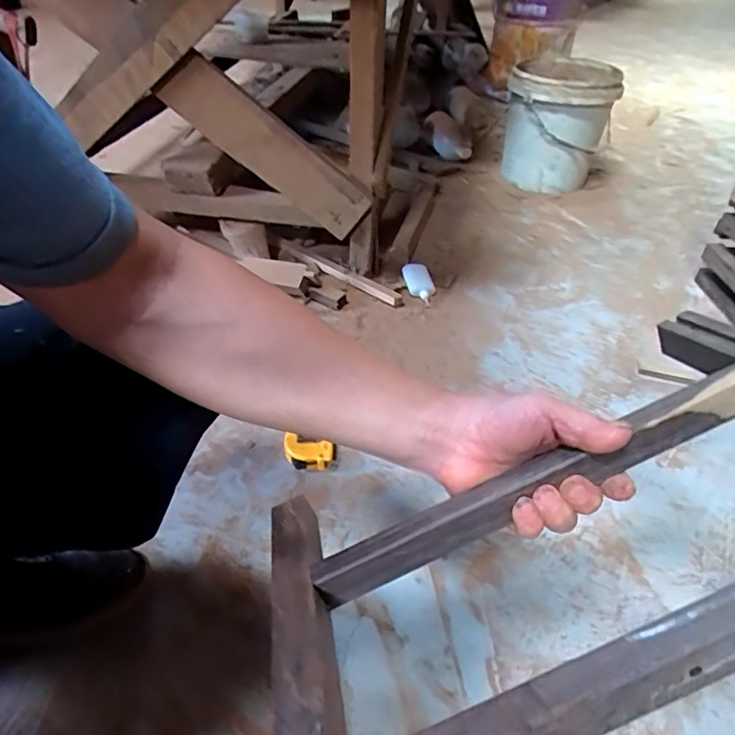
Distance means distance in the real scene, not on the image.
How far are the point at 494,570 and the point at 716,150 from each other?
1786mm

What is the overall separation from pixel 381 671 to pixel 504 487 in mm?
293

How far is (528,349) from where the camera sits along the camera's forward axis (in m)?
0.909

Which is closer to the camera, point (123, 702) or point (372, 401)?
point (372, 401)

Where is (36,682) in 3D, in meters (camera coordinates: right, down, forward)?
(-0.316, 0.301, 0.504)

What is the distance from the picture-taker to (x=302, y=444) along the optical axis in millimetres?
695

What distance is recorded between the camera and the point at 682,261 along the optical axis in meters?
1.155

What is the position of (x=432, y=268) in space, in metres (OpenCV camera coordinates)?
(0.136, -0.207, 1.100)

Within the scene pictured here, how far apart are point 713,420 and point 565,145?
109.2 cm

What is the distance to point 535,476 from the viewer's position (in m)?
0.355

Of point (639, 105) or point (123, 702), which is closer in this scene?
point (123, 702)

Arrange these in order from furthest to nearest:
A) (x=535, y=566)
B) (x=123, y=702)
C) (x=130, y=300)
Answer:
(x=535, y=566)
(x=123, y=702)
(x=130, y=300)

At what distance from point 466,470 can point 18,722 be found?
1.592 ft

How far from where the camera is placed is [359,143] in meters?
0.810

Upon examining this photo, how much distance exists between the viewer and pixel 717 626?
23.0 centimetres

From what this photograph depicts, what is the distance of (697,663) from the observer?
0.749ft

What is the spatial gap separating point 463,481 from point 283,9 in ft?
7.206

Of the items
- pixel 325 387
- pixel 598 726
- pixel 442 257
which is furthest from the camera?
pixel 442 257

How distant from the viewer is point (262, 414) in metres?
0.350

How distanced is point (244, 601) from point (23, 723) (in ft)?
0.710

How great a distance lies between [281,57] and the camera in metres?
1.629

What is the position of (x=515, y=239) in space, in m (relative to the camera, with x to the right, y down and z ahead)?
(0.330, -0.285, 1.177)

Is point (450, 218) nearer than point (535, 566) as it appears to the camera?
No
